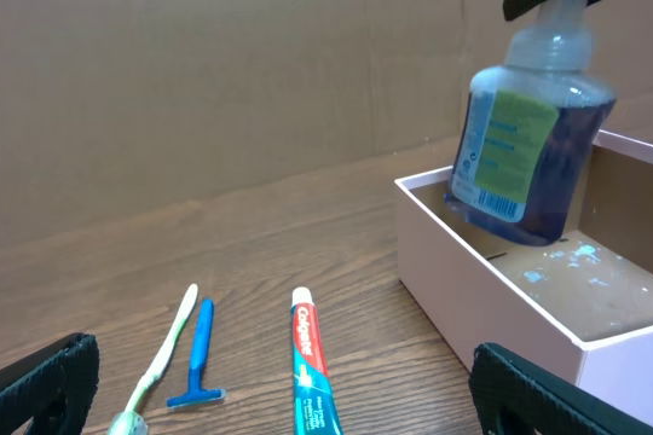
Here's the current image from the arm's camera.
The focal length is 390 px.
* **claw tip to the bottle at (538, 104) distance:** 22 centimeters.
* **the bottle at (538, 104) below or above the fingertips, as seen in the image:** Above.
